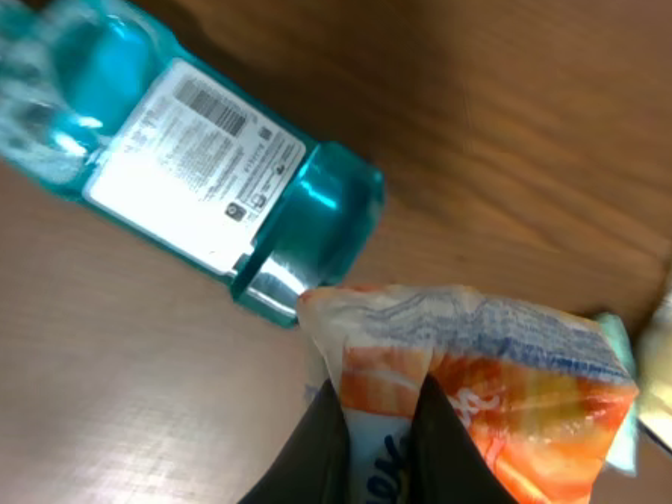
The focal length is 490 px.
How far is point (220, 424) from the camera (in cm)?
22.0
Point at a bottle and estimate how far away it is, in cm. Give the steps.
Position in the image: (115, 118)
Edges: (60, 196), (170, 32)
Size in pixels = √((170 - 60)² + (196 - 32)²) = 197 px
Real size ≈ 7.0 cm
Distance = focal length · real size / size in pixels = 490 · 7.0 / 197 = 17.4 cm
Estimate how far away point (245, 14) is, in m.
0.210
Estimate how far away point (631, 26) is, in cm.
27.1
